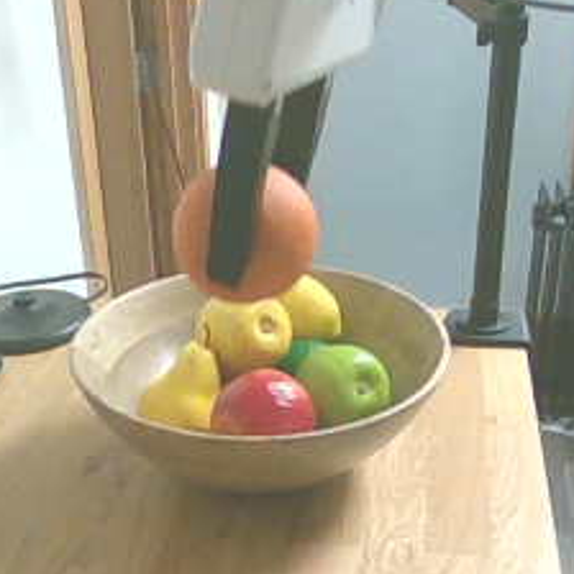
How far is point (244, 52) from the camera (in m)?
0.41
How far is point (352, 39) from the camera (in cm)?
52.9
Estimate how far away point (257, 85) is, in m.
0.41
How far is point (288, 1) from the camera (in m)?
0.41
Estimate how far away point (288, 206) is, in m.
0.56
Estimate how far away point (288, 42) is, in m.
0.42
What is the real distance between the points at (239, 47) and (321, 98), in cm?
14.2
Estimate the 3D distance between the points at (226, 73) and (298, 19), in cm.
4.3
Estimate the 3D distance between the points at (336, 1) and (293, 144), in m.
0.09
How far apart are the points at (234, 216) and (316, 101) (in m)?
0.09
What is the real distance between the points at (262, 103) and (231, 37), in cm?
5.5
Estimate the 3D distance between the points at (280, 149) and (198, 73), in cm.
14.0
